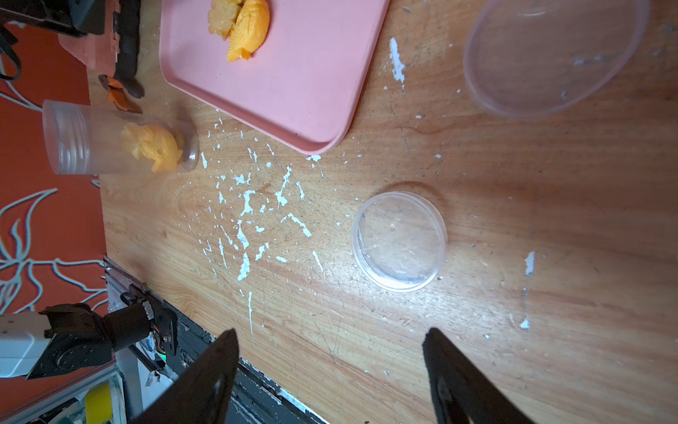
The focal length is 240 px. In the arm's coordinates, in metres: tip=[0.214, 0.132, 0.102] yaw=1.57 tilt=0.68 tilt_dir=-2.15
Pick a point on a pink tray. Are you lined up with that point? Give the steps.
Pink tray: pixel (290, 92)
Going straight down, the gripper lands at: (404, 270)
Error right in the image ≈ -0.105 m
Error up in the image ≈ 0.131 m
Image right, in the arm's axes = (cos(yaw), sin(yaw)) = (cos(1.57), sin(1.57)) = (0.001, 1.000)
Image up, in the arm's axes = (-sin(yaw), cos(yaw)) = (-1.000, 0.001)
Move = error right * image right + error up * image up = -0.105 * (0.001, 1.000) + 0.131 * (-1.000, 0.001) = (-0.131, -0.105) m
Goal = tip + move = (0.214, 0.132) + (-0.131, -0.105) = (0.083, 0.027) m
Length of the move = sqrt((-0.131)^2 + (-0.105)^2) = 0.168 m
Lined up (within 0.02 m)? 0.168 >= 0.02, so no
